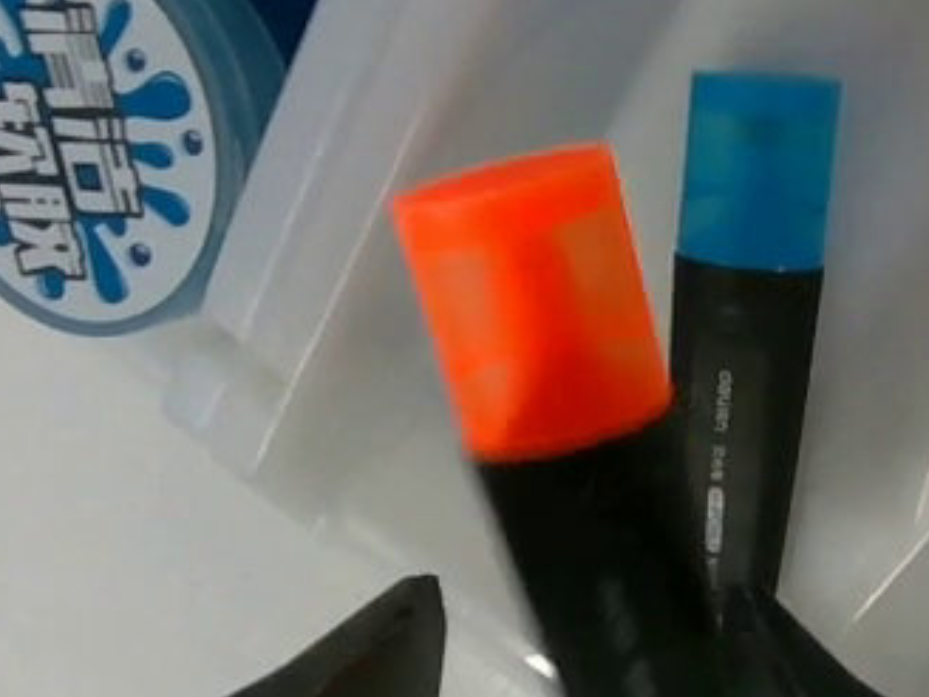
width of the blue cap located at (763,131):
2.4 cm
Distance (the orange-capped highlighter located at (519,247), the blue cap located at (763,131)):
7.1 cm
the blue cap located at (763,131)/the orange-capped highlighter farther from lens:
the blue cap
